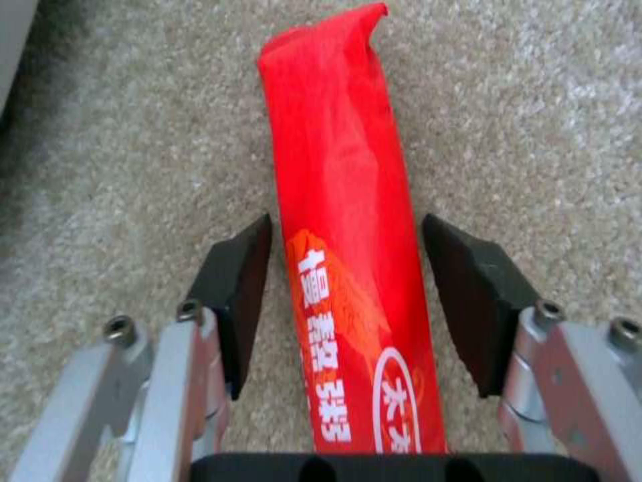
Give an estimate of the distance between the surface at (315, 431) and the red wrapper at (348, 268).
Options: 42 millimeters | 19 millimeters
42 millimeters
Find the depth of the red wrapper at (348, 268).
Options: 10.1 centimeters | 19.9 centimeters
10.1 centimeters
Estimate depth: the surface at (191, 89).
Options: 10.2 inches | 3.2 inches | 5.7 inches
5.7 inches
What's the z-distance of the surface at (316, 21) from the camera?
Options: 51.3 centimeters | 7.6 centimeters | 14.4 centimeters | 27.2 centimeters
14.4 centimeters
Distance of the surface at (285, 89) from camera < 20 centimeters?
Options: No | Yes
Yes
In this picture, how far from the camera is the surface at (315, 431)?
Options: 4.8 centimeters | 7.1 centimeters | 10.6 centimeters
10.6 centimeters
